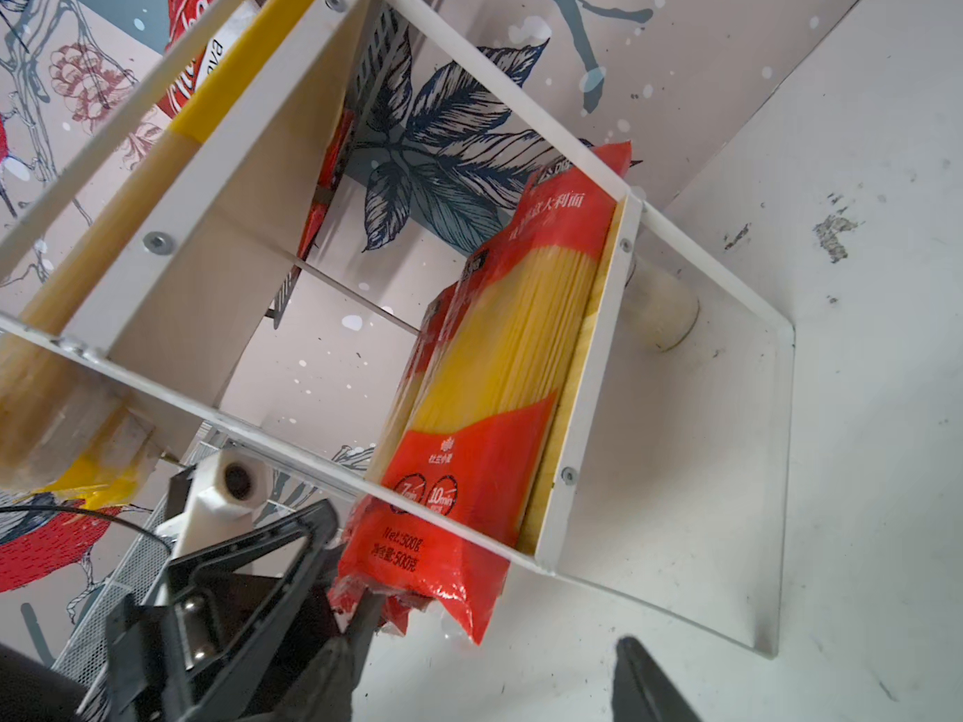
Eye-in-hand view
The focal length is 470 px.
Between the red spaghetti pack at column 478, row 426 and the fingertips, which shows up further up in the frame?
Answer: The red spaghetti pack at column 478, row 426
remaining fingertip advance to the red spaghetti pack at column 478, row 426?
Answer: 13.5cm
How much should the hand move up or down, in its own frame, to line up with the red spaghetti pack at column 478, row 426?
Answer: Down by 2.9cm
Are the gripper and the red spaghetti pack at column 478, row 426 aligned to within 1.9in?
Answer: Yes
